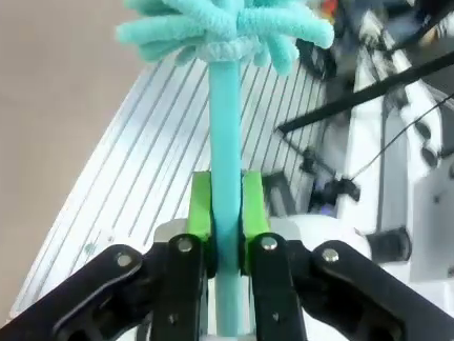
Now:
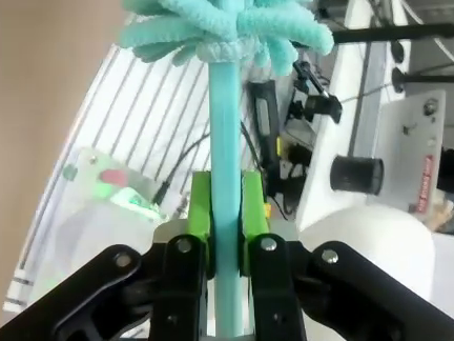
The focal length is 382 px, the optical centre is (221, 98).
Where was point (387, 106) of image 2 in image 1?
[417, 182]
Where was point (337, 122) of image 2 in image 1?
[357, 200]
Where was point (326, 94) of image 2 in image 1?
[339, 175]
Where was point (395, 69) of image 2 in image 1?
[425, 149]
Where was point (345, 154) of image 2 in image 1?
[372, 231]
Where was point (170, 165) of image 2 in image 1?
hidden
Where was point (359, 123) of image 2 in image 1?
[384, 201]
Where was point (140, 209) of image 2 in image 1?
hidden
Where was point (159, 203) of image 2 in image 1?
hidden
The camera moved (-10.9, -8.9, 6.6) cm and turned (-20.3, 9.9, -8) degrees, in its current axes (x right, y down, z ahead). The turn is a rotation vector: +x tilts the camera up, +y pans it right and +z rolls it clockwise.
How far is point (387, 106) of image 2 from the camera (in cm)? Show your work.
Same point in image 1: (417, 182)
Lens distortion: too large to triangulate
Depth ≈ 103.5 cm
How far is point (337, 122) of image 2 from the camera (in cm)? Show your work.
Same point in image 1: (357, 200)
Lens distortion: too large to triangulate
Depth ≈ 79.4 cm
